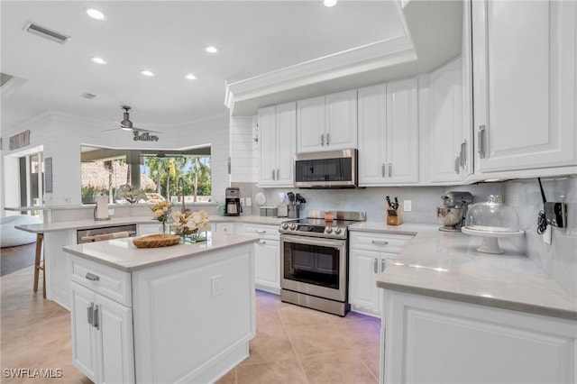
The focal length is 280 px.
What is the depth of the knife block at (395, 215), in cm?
297.5
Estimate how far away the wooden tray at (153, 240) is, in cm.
187.6
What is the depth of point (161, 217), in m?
2.053
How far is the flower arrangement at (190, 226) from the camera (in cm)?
199.8
